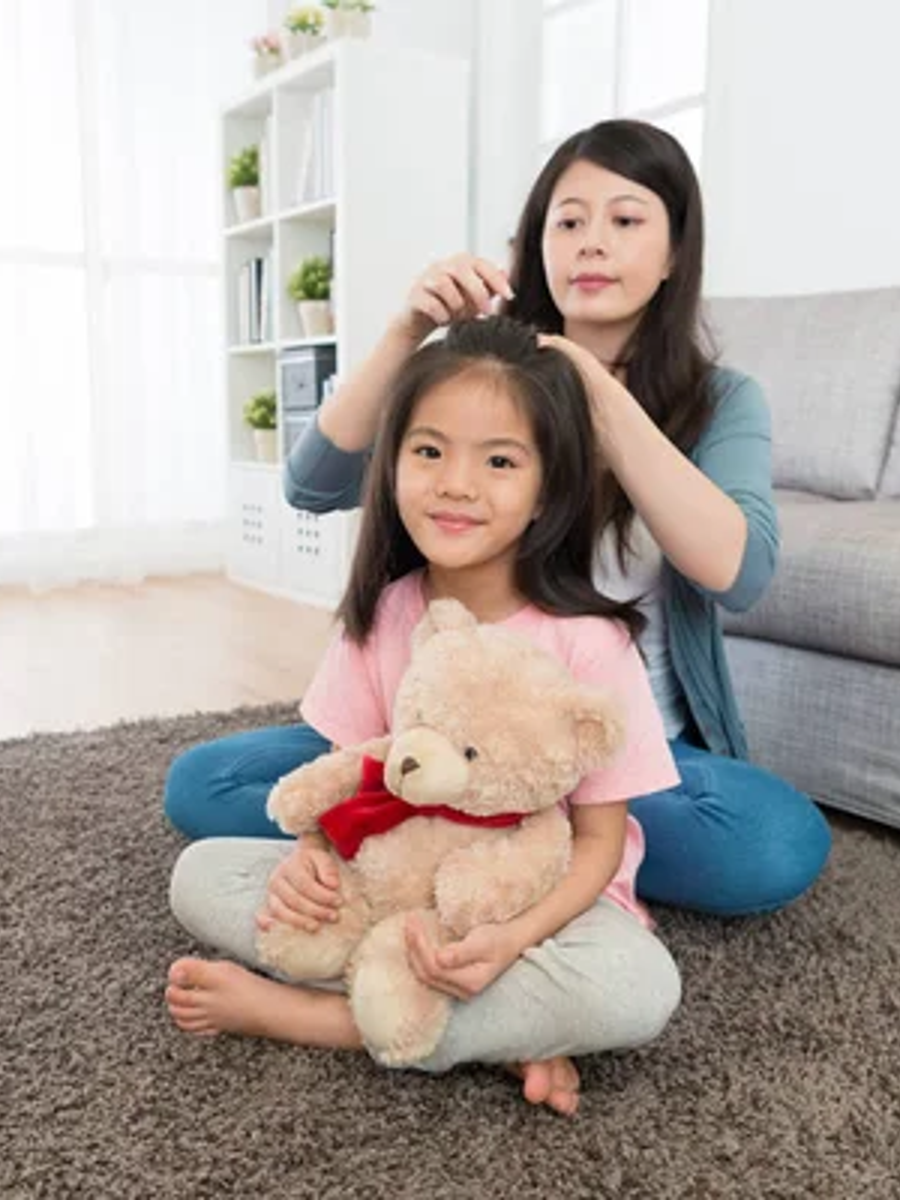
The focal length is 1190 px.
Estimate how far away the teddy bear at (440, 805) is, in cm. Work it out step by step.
Opposite edges: (531, 640), (284, 979)
Real span ≈ 31.8 cm
Span in pixels = √((531 - 284)² + (979 - 640)²) = 419 px
Depth = focal length × real span / span in pixels = 1190 × 31.8 / 419 = 90.3 cm
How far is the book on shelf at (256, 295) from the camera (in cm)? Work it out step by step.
Opposite edges: (254, 255), (254, 345)
Real span ≈ 28.2 cm
Span in pixels = 345 - 255 = 90 px
Depth = focal length × real span / span in pixels = 1190 × 28.2 / 90 = 372.9 cm
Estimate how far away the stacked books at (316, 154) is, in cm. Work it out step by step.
Opposite edges: (315, 93), (314, 202)
Real span ≈ 30.7 cm
Span in pixels = √((315 - 314)² + (202 - 93)²) = 109 px
Depth = focal length × real span / span in pixels = 1190 × 30.7 / 109 = 335.2 cm
